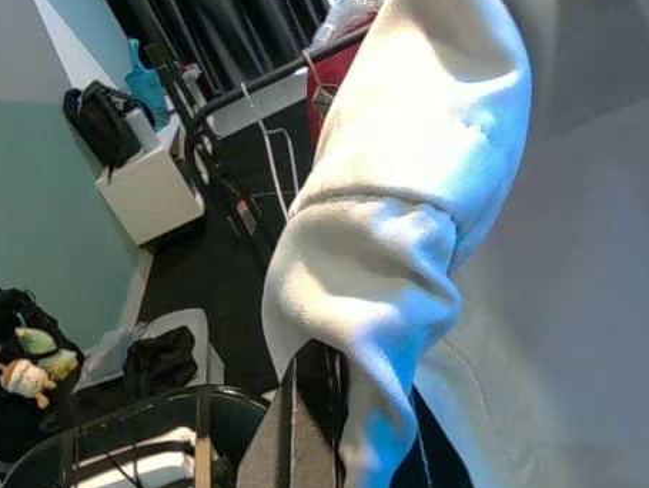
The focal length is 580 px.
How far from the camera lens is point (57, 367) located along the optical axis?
1124 millimetres

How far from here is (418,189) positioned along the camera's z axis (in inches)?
3.28

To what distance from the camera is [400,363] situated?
7.5 cm

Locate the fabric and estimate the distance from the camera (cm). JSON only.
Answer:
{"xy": [365, 366], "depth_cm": 7.2}

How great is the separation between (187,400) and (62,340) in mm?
688

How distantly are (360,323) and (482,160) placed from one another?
32 mm

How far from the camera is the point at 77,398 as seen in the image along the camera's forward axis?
106.5 centimetres

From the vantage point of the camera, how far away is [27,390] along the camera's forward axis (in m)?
1.055

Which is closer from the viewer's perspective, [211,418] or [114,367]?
[211,418]

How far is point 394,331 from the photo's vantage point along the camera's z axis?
0.075 m

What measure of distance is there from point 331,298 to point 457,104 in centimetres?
3.8

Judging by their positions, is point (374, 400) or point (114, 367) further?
point (114, 367)

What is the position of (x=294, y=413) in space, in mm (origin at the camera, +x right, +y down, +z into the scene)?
(-4, 22, 75)

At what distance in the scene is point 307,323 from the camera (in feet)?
0.272

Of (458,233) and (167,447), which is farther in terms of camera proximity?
(167,447)

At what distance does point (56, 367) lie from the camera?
1121 mm

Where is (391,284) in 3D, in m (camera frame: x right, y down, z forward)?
(0.009, 0.006, 0.080)
